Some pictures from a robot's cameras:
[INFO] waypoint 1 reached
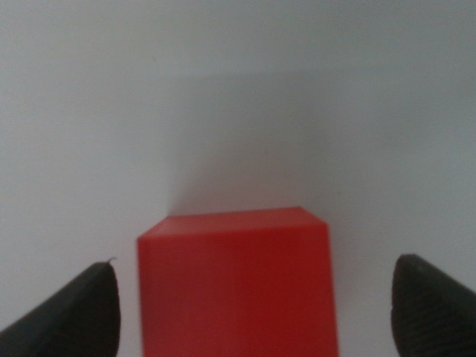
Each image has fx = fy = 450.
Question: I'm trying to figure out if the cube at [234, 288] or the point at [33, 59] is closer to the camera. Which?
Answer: the cube at [234, 288]

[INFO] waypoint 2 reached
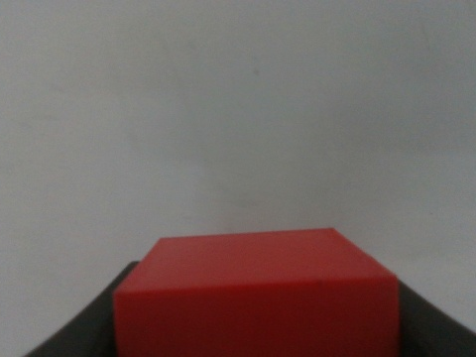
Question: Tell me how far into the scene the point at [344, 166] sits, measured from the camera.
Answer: 17.6 centimeters

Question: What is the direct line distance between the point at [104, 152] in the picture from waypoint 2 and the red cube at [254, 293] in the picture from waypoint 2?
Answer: 10.7 centimeters

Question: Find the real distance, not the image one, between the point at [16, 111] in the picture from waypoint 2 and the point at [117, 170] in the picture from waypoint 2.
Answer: 4.8 centimeters

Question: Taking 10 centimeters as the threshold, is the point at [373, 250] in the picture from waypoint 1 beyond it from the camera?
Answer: yes

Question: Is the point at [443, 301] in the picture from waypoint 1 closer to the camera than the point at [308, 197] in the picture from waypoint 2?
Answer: yes

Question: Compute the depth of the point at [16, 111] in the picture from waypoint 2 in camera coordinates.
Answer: 18.4 centimeters

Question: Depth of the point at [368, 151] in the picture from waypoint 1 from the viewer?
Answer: 16.9 centimeters

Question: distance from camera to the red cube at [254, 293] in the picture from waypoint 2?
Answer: 9.6 centimeters

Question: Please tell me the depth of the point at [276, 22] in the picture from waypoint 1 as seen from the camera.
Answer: 16.9 centimeters

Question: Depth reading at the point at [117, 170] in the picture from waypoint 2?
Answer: 17.9 centimeters

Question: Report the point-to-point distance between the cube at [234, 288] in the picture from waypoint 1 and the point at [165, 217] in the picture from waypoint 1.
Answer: 5.6 centimeters

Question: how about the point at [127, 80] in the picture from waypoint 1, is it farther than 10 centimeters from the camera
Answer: yes

